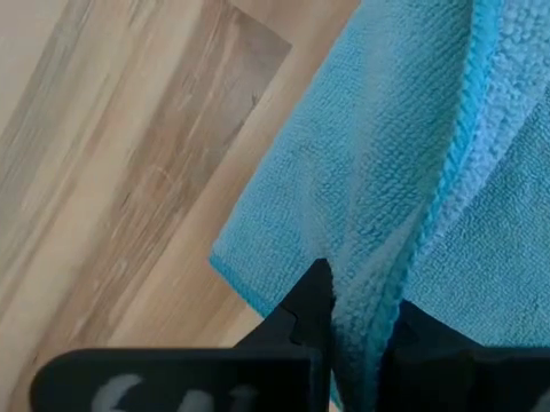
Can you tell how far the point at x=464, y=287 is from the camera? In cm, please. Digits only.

14.4

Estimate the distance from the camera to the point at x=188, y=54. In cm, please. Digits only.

15.1

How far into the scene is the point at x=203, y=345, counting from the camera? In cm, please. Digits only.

17.2

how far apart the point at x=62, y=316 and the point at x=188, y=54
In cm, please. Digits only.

13.4

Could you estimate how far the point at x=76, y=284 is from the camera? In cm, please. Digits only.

17.5

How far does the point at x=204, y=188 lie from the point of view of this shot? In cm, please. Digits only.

16.0

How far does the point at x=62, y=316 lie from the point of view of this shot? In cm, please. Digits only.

17.9

